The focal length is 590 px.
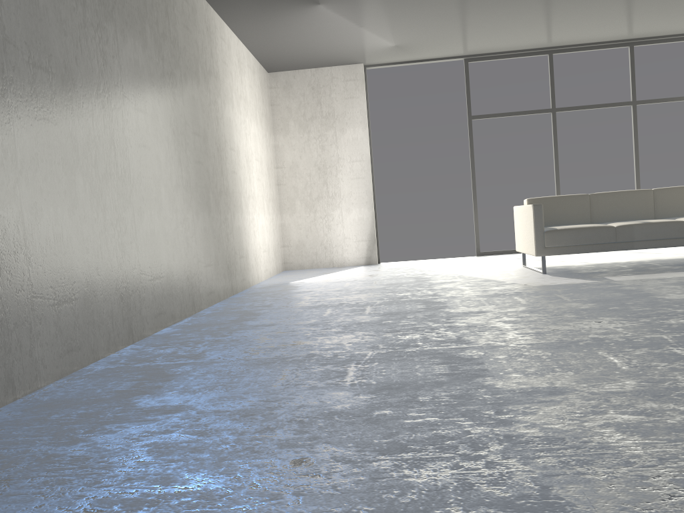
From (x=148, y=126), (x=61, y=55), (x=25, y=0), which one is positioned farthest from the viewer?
(x=148, y=126)

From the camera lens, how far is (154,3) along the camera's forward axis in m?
3.82

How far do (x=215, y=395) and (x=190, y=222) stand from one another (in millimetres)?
2362

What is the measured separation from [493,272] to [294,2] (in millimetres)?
2973

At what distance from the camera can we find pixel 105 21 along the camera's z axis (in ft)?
10.2

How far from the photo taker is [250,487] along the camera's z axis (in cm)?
130

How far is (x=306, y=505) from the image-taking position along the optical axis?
3.91ft

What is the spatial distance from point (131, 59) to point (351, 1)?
250 centimetres

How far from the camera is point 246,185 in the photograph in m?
5.89

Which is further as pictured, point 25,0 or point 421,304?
point 421,304

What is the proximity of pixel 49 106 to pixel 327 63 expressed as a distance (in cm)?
510

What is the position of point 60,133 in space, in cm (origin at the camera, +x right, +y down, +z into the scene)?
(-124, -54, 261)

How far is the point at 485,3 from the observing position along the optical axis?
18.1 ft

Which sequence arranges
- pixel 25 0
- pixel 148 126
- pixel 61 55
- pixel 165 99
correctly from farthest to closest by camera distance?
pixel 165 99, pixel 148 126, pixel 61 55, pixel 25 0

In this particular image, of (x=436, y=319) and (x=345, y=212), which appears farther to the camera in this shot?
(x=345, y=212)

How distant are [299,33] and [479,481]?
5.52 metres

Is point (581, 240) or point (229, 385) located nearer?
point (229, 385)

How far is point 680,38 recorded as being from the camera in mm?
7150

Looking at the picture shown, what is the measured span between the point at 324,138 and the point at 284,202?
94cm

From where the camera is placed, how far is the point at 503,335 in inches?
105

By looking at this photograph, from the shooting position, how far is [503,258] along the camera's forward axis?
6855 millimetres

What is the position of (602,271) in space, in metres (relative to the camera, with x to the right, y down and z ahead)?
(2.13, 0.12, 4.85)

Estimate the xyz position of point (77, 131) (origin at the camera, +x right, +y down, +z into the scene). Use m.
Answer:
(-1.23, -0.58, 2.75)
